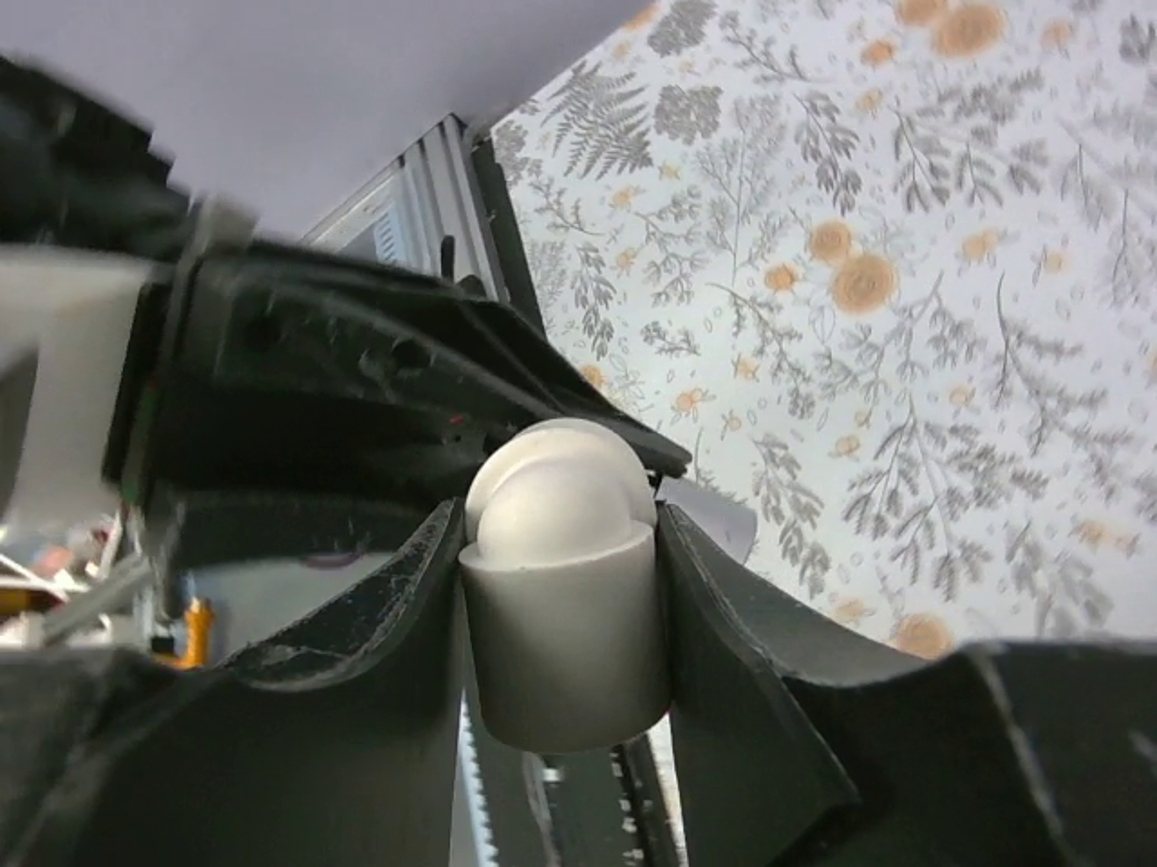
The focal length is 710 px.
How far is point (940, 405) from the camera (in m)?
0.410
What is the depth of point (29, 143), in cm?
17.4
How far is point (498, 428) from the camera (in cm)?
17.7
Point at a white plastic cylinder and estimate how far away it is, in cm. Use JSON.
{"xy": [561, 605], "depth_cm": 10.6}
